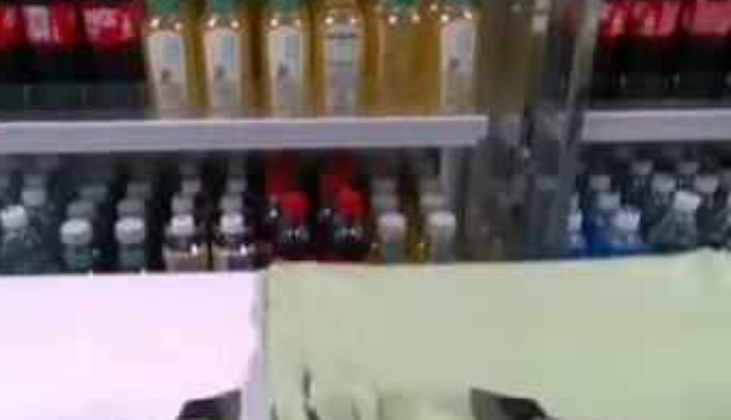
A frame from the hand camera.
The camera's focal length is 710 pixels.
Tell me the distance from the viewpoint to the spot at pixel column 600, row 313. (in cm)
37.3 cm
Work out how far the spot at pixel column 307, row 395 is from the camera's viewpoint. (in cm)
30.4 cm
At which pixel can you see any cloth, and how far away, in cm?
column 665, row 369, 33.3 cm
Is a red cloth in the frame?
no
